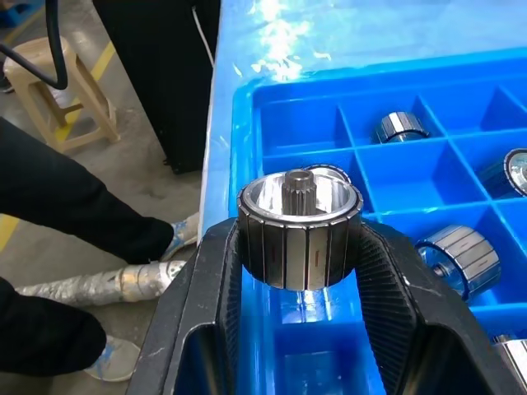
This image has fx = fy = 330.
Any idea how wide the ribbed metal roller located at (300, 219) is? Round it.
Looks like 3 cm.

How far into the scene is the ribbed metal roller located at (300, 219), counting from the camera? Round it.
It's roughly 8 cm from the lens.

